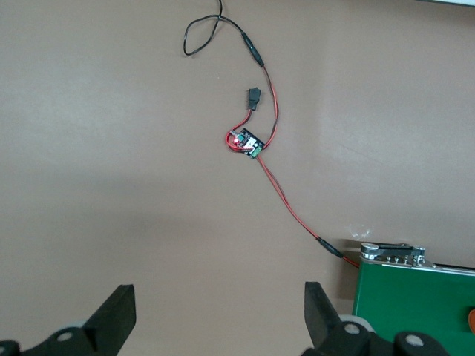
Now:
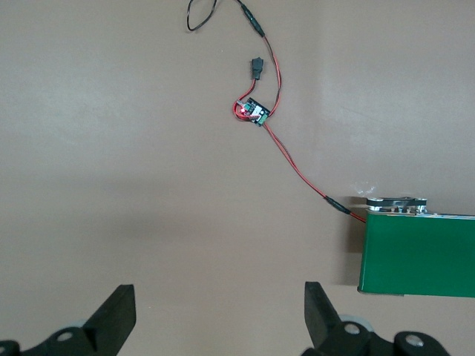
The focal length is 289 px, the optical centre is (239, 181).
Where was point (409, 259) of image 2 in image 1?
[403, 314]
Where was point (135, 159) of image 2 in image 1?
[118, 184]
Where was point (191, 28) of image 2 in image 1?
[188, 53]
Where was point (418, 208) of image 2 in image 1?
[415, 257]
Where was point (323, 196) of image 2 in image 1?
[316, 237]
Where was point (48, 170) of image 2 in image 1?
[25, 188]
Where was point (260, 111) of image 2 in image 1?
[254, 143]
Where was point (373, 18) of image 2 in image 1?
[377, 56]
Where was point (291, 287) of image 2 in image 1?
[275, 331]
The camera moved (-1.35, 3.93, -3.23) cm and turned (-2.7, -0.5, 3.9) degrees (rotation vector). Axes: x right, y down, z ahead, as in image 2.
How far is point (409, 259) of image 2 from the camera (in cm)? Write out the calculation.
Match in image 1: (403, 314)
Lens distortion: small
With the camera's turn undone = (403, 314) rotated by (2.7, 0.5, -3.9) degrees = (411, 287)
Disparity in y = 287 − 259 = 28 px
Pixels from centre = 287 − 181 = 106 px
Depth = (focal length × move down − pixels from centre × move ahead) ÷ disparity = (289 × 3.93 − 106 × (-3.23)) ÷ 28 = (1135.77 − (-342.38)) ÷ 28 = 1478.15 ÷ 28 = 52.8 cm
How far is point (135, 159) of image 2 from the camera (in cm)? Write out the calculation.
Match in image 1: (118, 184)
Lens distortion: small
With the camera's turn undone = (118, 184) rotated by (2.7, 0.5, -3.9) degrees = (121, 179)
Disparity in y = 179 − 159 = 20 px
Pixels from centre = 179 − 181 = -2 px
Depth = (focal length × move down − pixels from centre × move ahead) ÷ disparity = (289 × 3.93 − (-2) × (-3.23)) ÷ 20 = (1135.77 − 6.46) ÷ 20 = 1129.31 ÷ 20 = 56.5 cm
